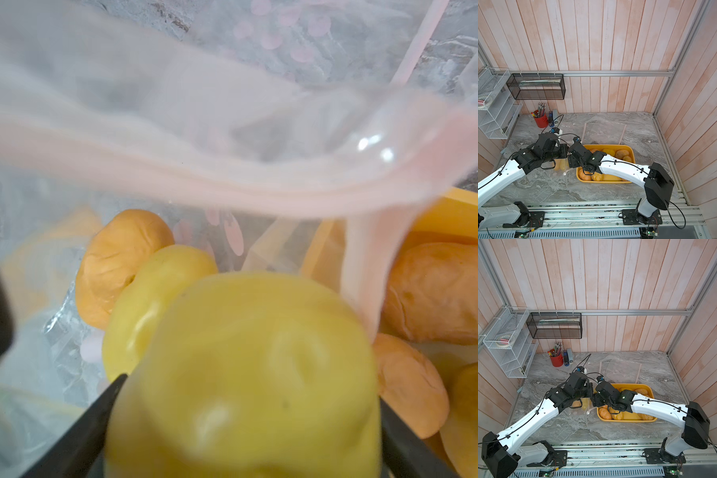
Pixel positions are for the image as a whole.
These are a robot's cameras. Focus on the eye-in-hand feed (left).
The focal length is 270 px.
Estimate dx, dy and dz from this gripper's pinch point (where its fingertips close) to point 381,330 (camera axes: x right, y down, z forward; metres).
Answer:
(0.109, 0.016, 0.110)

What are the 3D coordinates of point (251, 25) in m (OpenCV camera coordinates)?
(0.015, -0.245, 0.325)

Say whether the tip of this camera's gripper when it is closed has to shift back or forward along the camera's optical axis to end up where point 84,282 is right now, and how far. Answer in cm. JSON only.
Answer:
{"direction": "forward", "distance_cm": 8.0}

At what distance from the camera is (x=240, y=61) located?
1.037 feet

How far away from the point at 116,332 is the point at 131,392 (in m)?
0.08

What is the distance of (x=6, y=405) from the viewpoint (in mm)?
280

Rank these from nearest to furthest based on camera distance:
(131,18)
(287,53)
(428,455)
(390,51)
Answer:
(428,455) < (390,51) < (287,53) < (131,18)

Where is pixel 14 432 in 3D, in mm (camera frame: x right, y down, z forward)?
(-227, 183, 271)

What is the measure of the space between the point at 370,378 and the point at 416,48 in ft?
1.06

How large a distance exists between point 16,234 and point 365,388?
410 mm

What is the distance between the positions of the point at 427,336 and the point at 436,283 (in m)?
0.03

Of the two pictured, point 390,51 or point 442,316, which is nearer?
point 442,316

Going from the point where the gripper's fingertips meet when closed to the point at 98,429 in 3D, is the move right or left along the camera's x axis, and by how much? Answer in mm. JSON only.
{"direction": "left", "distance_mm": 38}

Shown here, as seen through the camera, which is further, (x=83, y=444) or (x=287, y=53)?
(x=287, y=53)

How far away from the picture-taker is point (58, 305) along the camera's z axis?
0.29m

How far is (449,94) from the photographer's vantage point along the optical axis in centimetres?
25.0

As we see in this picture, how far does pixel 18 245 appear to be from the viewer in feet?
1.08

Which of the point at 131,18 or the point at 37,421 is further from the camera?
the point at 131,18

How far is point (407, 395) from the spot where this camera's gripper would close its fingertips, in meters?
0.12

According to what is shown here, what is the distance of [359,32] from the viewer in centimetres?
28.8

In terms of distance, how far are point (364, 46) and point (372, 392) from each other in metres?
0.33

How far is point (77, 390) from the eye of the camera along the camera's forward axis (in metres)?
0.27

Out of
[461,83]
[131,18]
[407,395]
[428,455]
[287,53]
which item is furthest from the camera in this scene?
[131,18]

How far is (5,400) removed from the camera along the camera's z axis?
28.2 centimetres

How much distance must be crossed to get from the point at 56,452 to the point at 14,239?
1.187 feet

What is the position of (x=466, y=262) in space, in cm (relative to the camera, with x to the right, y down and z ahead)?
(14.3, 1.4, 16.8)

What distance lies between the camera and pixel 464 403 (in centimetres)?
16.2
